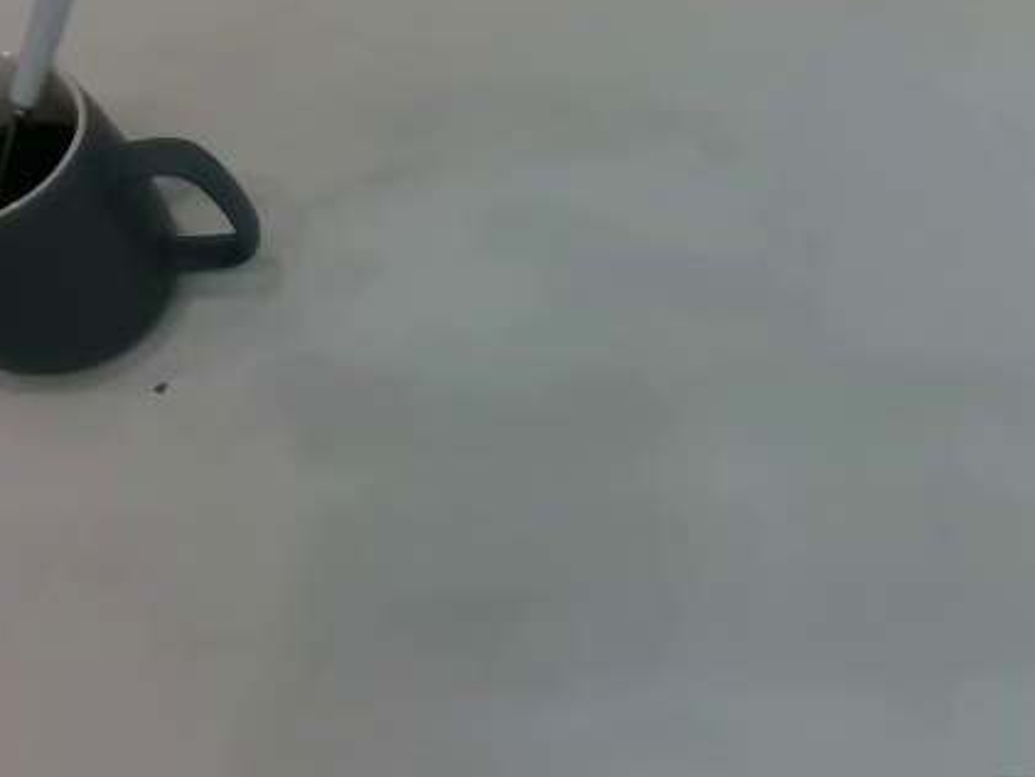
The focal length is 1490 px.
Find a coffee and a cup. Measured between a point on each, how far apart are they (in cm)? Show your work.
Coffee: at (43, 143), depth: about 54.9 cm
Cup: at (57, 279), depth: about 52.6 cm
Difference in the image plane: about 5.4 cm
Depth difference = 54.9 - 52.6 = 2.3 cm
Distance = sqrt(difference in the image plane^2 + depth difference^2) = sqrt(5.4^2 + 2.3^2) = 5.9 cm
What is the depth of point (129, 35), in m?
0.648
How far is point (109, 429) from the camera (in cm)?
55.7
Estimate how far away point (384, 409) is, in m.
0.560
